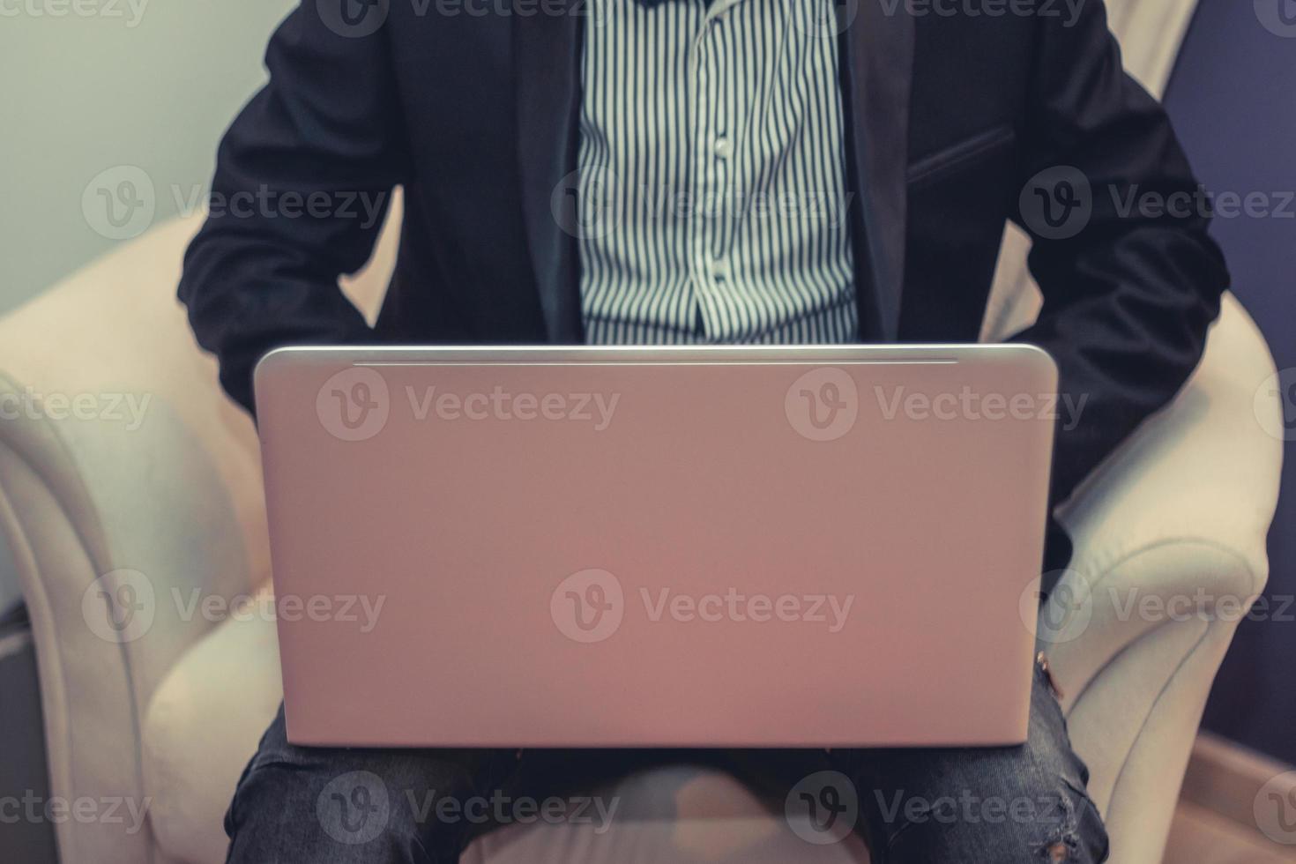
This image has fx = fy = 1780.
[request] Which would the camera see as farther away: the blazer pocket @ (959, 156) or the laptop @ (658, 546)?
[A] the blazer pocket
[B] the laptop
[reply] [A] the blazer pocket
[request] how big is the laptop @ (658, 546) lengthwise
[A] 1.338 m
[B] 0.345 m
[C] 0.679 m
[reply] [B] 0.345 m
